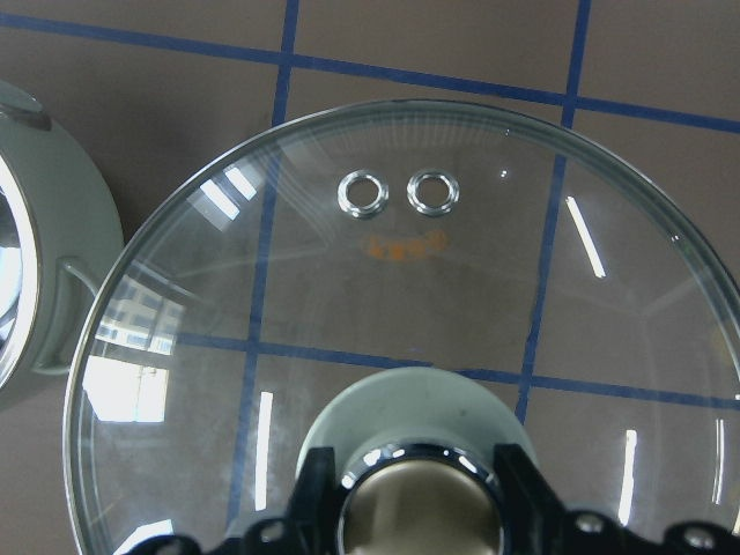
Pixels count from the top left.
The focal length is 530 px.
lens-to-point (134, 180) distance (millimeters): 433
range to point (397, 487) (millimeters): 126
camera range to point (411, 128) (millimeters): 194
Euclidean distance point (127, 363) to point (411, 128) (millimeters): 140
more remote of point (51, 486) and point (127, 363): point (51, 486)
